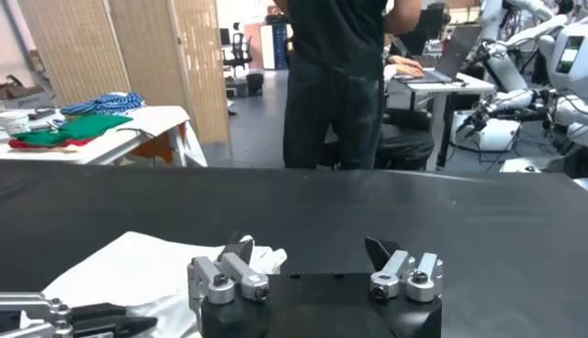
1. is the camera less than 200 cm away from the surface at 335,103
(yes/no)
yes
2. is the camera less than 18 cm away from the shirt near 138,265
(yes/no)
no
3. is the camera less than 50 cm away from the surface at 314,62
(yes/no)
no
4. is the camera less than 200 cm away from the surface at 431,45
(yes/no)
no
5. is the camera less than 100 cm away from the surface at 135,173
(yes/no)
yes
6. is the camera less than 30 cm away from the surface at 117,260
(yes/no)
no
